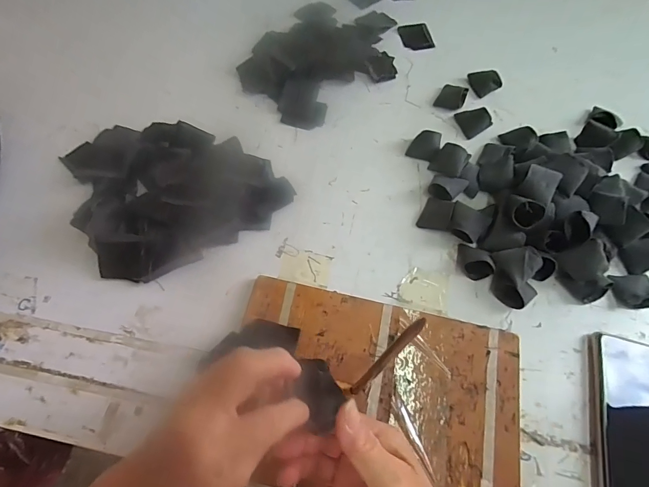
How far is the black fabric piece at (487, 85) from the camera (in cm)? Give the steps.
Edge pixels: (470, 88), (498, 73)
Physical size ≈ 4.4 cm
Size in pixels = sqrt((498 - 470)^2 + (88 - 73)^2) = 32 px
Focal length ≈ 370 px
Distance from the camera = focal length * physical size / size in pixels = 370 * 4.4 / 32 = 50.9 cm
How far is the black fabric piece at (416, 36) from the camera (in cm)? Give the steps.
Edge pixels: (400, 39), (430, 34)
Physical size ≈ 4.7 cm
Size in pixels = sqrt((430 - 400)^2 + (39 - 34)^2) = 30 px
Distance from the camera = focal length * physical size / size in pixels = 370 * 4.7 / 30 = 58.0 cm
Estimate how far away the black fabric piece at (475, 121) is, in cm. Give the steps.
Edge pixels: (460, 128), (488, 111)
Physical size ≈ 4.4 cm
Size in pixels = sqrt((488 - 460)^2 + (128 - 111)^2) = 33 px
Distance from the camera = focal length * physical size / size in pixels = 370 * 4.4 / 33 = 49.3 cm
